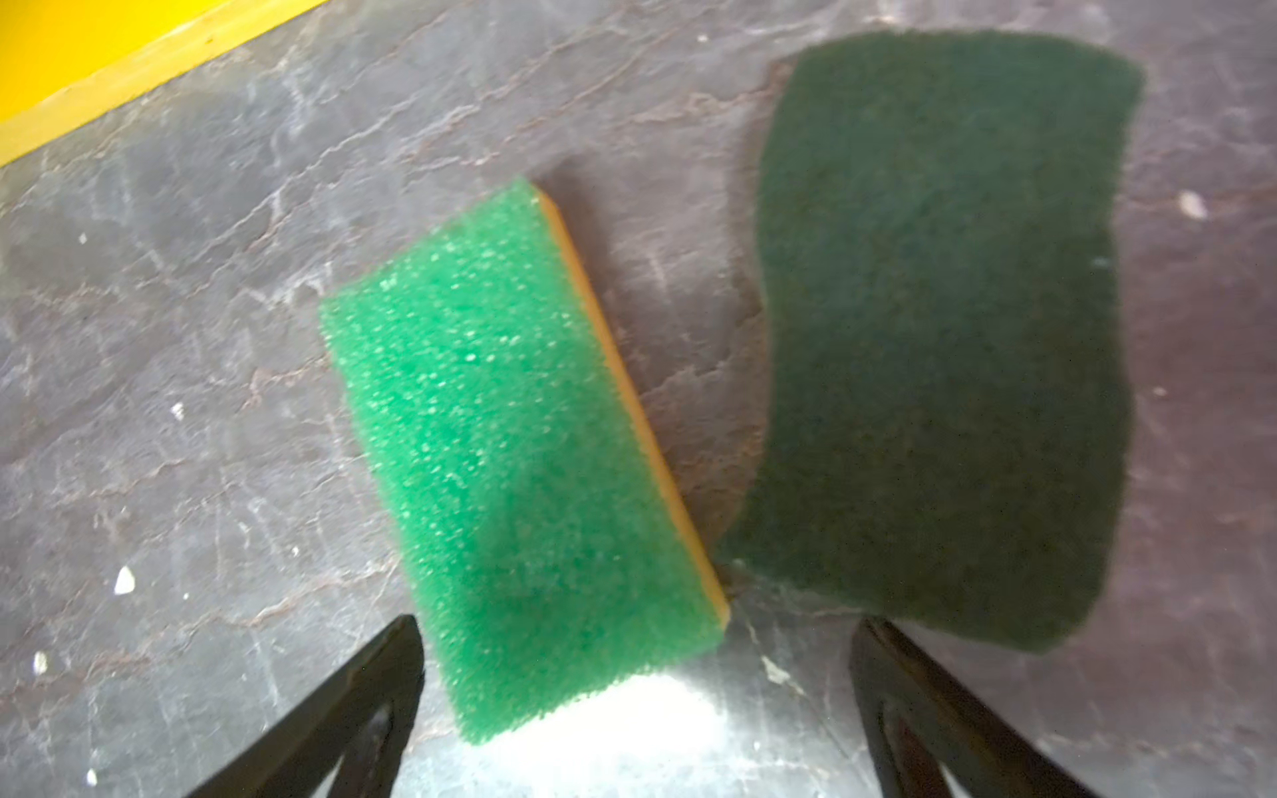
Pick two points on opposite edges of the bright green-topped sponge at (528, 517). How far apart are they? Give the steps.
Physical size ≈ 11.1 cm
Endpoints: (412, 247), (603, 689)
Apparent size = √((603 − 412)² + (689 − 247)²) = 482 px
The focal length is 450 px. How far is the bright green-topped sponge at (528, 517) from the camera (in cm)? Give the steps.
Depth = focal length × physical size ÷ apparent size = 450 × 11.1 ÷ 482 = 10.4 cm
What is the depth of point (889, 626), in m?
0.086
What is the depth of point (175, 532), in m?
0.154
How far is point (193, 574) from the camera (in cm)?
15.1
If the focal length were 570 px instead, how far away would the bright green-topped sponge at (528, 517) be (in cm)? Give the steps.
Depth = focal length × physical size ÷ apparent size = 570 × 11.1 ÷ 482 = 13.1 cm
